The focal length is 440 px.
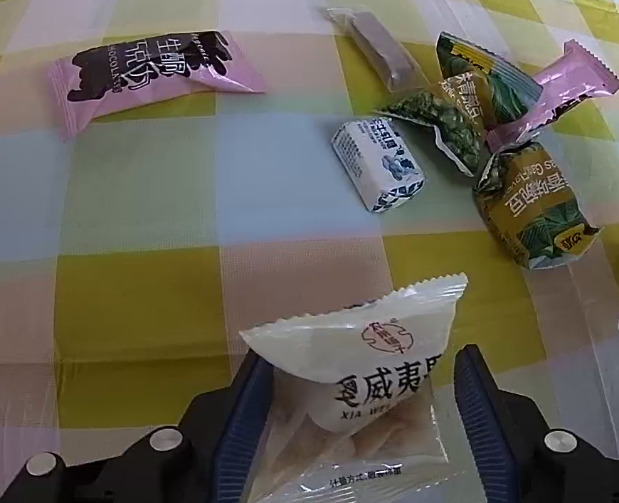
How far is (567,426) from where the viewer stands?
13.5 centimetres

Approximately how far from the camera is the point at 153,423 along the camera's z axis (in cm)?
11.7

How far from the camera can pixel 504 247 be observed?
0.536 feet

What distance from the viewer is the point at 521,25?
0.248m

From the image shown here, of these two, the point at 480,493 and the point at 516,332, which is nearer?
the point at 480,493

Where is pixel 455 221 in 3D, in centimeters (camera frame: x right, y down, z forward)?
(5.7, -1.2, 16.4)

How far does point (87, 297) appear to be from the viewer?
0.129 metres

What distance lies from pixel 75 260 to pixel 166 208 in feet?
0.120

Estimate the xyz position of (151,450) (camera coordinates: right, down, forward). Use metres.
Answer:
(-0.032, 0.038, 0.075)

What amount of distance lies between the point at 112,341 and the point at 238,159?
79 millimetres

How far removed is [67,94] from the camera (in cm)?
14.1

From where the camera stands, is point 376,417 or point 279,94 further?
point 279,94

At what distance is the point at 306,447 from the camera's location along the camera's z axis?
0.345ft

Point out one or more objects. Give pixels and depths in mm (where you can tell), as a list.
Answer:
- small blue-and-white candy (380,163): 150 mm
- checked tablecloth (149,274): 136 mm
- clear-wrapped brown bar (376,50)
- pink chocolate packet (156,75): 145 mm

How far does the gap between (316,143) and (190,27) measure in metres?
0.092

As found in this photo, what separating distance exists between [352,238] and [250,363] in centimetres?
6.7

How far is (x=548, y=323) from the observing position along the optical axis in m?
0.152

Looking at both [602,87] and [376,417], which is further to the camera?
[602,87]
